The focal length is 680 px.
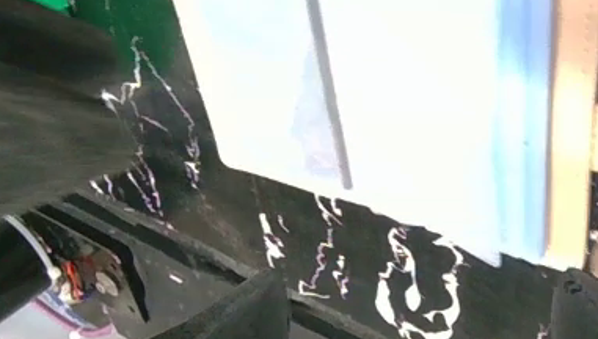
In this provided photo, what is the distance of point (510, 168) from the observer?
0.644ft

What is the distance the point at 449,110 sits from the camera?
0.658ft

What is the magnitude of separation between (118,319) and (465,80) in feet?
1.293

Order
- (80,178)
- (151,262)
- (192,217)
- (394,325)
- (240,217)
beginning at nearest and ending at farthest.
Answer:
(80,178)
(394,325)
(240,217)
(192,217)
(151,262)

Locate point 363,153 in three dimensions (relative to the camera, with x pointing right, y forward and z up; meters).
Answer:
(0.023, 0.239, 0.006)

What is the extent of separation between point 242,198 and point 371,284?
0.073 m

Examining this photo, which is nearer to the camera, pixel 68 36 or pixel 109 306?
pixel 68 36

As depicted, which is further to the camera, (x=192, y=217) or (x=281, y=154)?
(x=192, y=217)

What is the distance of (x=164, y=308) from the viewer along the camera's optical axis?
464 mm

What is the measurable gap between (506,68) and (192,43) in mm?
132

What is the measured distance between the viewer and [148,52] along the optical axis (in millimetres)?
306

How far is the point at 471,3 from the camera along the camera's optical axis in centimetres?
17.6

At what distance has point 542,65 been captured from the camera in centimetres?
16.9

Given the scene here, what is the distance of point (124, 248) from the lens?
45.1 cm

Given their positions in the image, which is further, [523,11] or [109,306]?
[109,306]

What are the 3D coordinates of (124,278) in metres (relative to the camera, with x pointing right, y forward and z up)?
(-0.109, 0.462, -0.071)

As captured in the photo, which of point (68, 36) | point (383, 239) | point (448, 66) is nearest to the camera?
point (68, 36)

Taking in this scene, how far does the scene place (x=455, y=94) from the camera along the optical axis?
0.640 ft

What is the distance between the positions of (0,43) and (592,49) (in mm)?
136

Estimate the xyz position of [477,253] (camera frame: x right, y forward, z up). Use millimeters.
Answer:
(64, 236, -30)

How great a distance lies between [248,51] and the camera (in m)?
0.247

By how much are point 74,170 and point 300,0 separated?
10.5 cm

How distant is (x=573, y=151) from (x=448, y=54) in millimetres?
45
